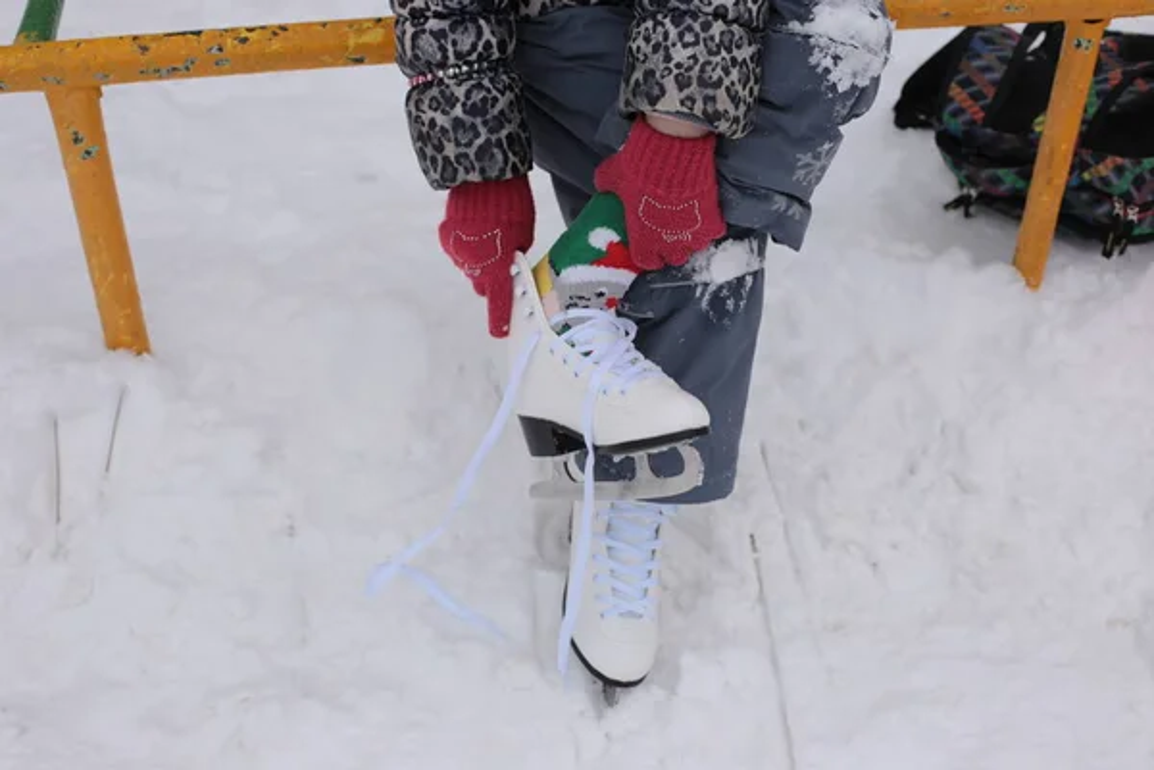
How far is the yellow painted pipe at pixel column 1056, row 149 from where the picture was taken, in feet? 9.4 feet
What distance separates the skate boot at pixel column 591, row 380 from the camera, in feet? 6.9 feet
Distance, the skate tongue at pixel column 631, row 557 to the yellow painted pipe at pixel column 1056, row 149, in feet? 3.4 feet
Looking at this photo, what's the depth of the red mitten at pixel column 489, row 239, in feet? 7.1 feet
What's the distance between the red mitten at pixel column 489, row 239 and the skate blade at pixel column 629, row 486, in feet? 1.2 feet
